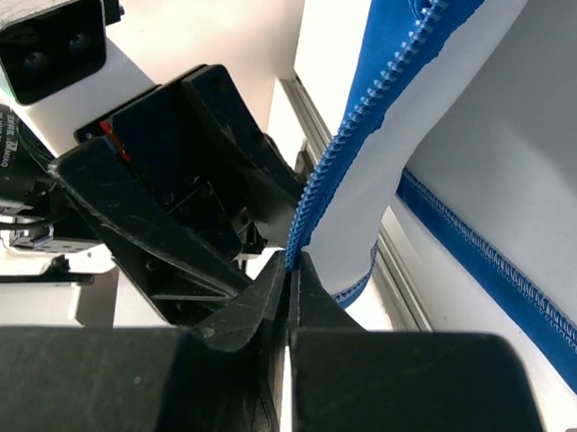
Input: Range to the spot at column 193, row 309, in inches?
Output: roughly 7.6 inches
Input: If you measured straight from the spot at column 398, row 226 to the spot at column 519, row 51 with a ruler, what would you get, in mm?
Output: roughly 147 millimeters
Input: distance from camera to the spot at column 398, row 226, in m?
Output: roughly 0.294 meters
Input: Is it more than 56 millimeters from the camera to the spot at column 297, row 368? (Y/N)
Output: N
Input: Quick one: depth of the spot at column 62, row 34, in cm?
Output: roughly 14.7 centimeters
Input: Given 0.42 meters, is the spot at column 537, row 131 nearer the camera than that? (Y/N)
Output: Y
